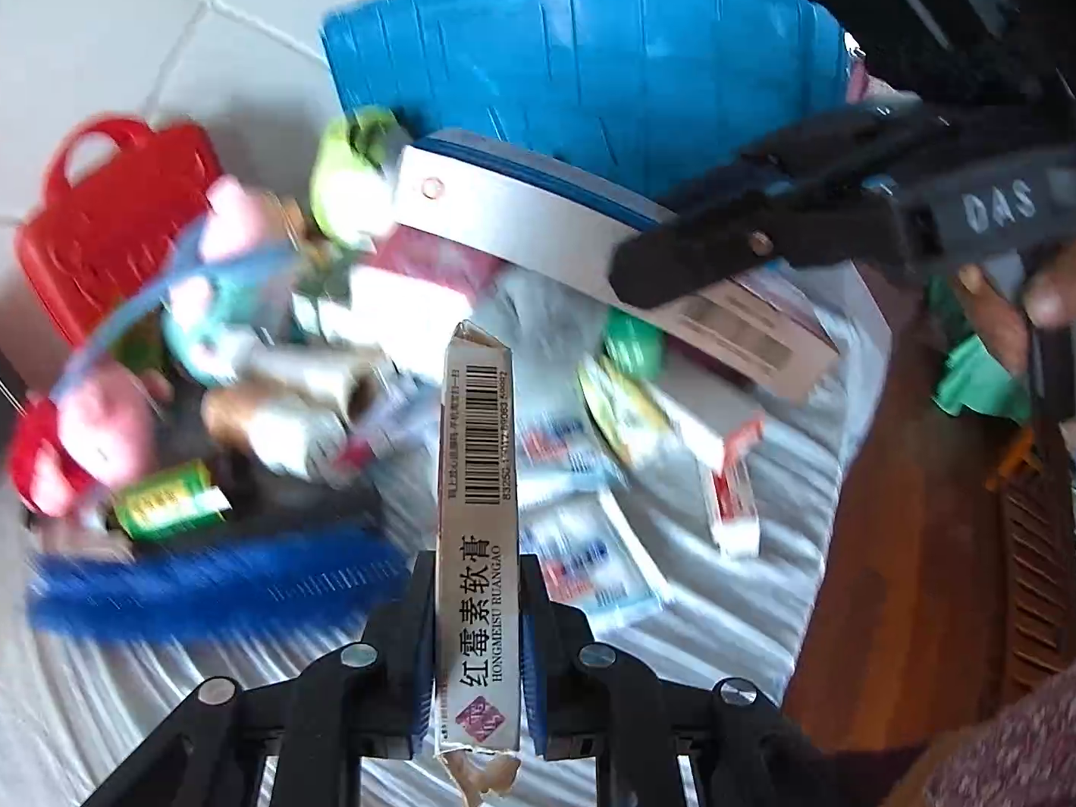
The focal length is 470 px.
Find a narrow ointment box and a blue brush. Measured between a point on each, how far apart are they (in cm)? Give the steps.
Narrow ointment box: pixel (475, 482), depth ≈ 11.8 cm
Blue brush: pixel (209, 588), depth ≈ 24.7 cm
Difference across the image ≈ 18.1 cm
Depth difference = 24.7 - 11.8 = 12.9 cm
Straight-line distance = √(difference across the image² + depth difference²) = √(18.1² + 12.9²) = 22.2 cm
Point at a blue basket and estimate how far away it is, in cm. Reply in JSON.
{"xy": [588, 58], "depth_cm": 25.7}
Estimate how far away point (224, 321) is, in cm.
34.9
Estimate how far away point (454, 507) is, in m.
0.11
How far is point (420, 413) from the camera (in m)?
0.33
